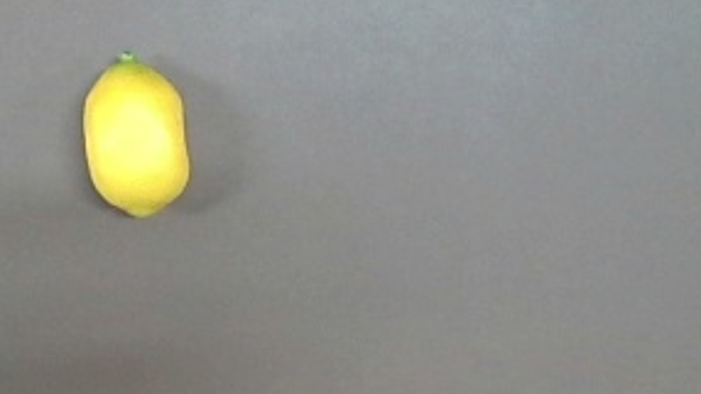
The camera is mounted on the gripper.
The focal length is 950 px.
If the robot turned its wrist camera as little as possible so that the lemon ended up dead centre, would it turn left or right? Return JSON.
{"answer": "left"}
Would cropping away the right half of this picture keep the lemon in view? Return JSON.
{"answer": "yes"}
